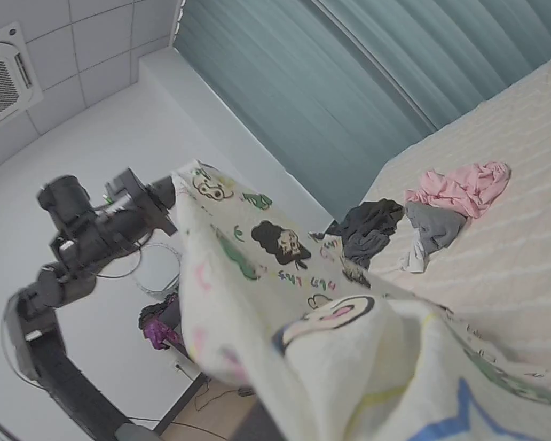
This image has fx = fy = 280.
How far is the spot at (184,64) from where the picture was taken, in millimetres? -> 2917 mm.
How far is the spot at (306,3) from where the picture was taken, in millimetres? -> 1595 mm.
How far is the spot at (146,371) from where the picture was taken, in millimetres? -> 2435 mm.
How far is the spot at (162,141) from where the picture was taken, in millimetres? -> 3002 mm.
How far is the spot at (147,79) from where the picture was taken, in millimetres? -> 2884 mm.
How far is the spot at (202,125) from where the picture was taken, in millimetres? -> 2847 mm.
